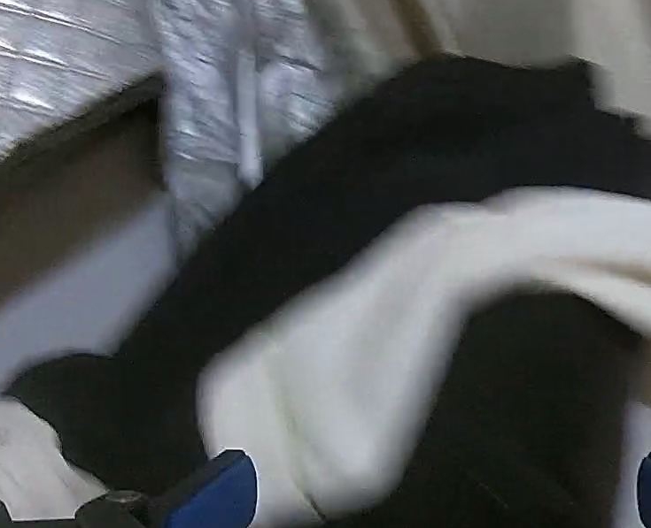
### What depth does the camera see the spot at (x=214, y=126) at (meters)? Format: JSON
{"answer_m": 1.106}

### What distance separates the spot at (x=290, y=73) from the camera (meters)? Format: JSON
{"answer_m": 1.129}

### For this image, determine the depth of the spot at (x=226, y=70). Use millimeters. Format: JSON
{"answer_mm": 1099}

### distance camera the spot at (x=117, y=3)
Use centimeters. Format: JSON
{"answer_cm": 87.8}

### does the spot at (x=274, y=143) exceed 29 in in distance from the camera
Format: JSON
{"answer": true}

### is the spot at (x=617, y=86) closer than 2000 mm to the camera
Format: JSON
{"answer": true}

